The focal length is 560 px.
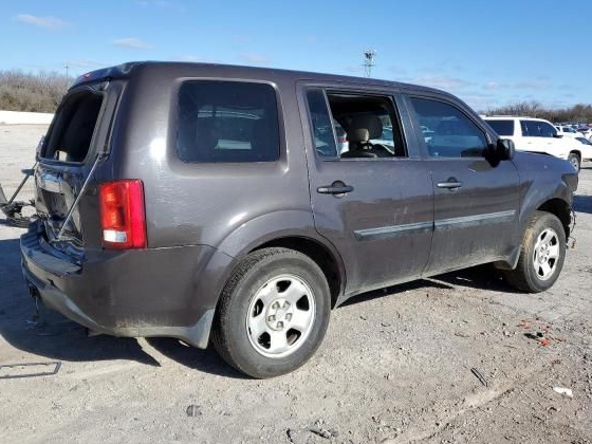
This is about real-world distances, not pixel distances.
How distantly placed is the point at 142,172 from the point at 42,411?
144 cm

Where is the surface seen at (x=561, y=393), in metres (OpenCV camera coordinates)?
(1.60, 1.03, 3.36)

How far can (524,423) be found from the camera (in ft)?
9.94

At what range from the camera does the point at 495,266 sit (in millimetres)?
5130

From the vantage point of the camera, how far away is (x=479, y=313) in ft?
15.5

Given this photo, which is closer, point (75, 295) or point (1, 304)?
point (75, 295)

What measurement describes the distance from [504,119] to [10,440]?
1813cm

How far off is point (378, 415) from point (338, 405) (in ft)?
0.78

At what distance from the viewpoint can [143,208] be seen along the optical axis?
290 cm

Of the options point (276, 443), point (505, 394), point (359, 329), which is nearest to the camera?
point (276, 443)

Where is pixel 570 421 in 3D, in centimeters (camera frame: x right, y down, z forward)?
(150, 109, 306)

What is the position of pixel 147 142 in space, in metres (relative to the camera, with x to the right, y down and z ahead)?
(-0.79, -0.42, 2.94)

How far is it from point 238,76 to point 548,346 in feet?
9.53

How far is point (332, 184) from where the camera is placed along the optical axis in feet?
11.8

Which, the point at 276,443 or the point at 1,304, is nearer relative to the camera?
the point at 276,443

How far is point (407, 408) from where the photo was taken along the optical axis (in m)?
3.15

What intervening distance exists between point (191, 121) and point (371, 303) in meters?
2.53

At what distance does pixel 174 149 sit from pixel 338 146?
123cm

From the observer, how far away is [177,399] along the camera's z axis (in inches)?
128

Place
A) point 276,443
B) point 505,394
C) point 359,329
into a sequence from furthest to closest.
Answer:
point 359,329
point 505,394
point 276,443

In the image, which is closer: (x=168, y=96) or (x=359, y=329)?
(x=168, y=96)

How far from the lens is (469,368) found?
3.68 metres

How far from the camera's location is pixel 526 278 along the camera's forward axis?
5107mm
